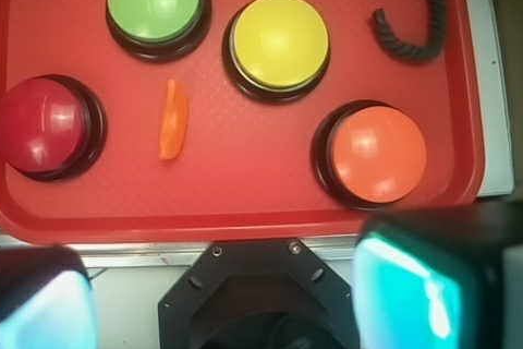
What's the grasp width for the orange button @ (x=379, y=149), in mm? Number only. 72
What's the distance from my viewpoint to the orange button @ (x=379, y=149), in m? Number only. 0.264
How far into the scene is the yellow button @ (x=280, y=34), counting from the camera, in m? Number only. 0.276
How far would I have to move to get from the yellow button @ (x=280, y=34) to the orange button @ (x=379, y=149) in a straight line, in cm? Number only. 11.5
